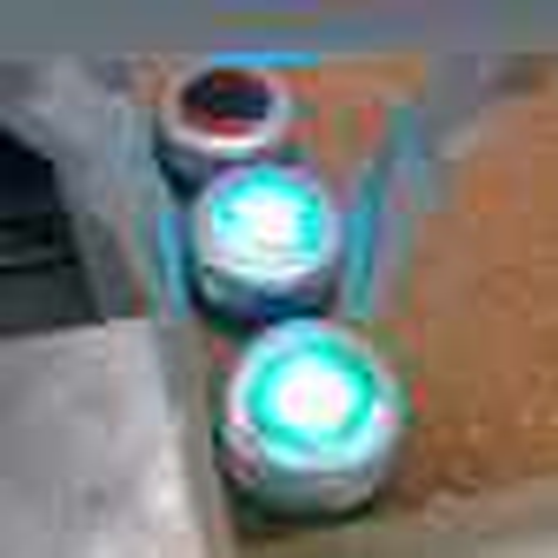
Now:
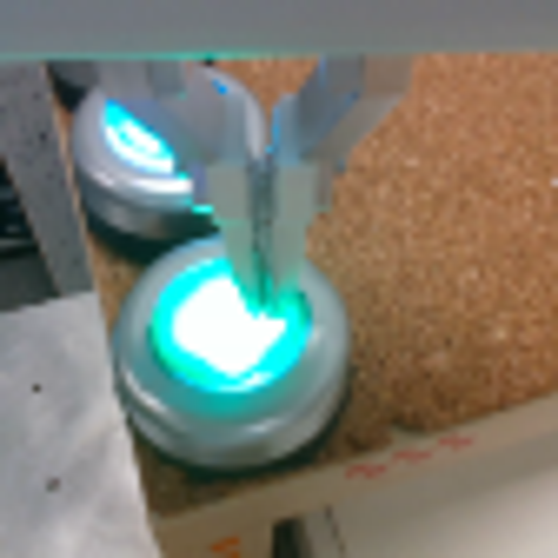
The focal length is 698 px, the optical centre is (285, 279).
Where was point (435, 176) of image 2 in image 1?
[478, 269]
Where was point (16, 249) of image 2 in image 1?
[56, 260]
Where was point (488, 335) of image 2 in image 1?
[517, 414]
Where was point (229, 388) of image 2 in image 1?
[308, 449]
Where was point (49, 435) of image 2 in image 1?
[93, 449]
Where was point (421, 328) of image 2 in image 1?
[461, 404]
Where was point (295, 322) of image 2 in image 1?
[363, 396]
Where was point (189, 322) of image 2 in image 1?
[279, 392]
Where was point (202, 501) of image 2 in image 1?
[276, 536]
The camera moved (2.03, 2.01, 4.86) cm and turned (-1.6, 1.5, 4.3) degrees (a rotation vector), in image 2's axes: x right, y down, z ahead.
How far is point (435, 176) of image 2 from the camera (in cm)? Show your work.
Same point in image 1: (478, 269)
Lens distortion: small
With the camera's turn undone = (478, 269) rotated by (1.6, -1.5, -4.3) degrees = (457, 236)
Parallax in y = 236 - 176 = 60 px
Pixels from centre = 236 - 279 = -43 px
Depth = (focal length · move down - pixels from centre · move ahead) / parallax = (698 · 2.01 - (-43) · 4.86) / 60 = (1402.98 - (-208.98)) / 60 = 1611.96 / 60 = 26.9 cm
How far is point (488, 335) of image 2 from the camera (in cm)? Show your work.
Same point in image 1: (517, 414)
Lens distortion: small
With the camera's turn undone = (517, 414) rotated by (1.6, -1.5, -4.3) degrees = (504, 376)
Parallax in y = 376 - 335 = 41 px
Pixels from centre = 376 - 279 = 97 px
Depth = (focal length · move down - pixels from centre · move ahead) / parallax = (698 · 2.01 - 97 · 4.86) / 41 = (1402.98 - 471.42) / 41 = 931.56 / 41 = 22.7 cm
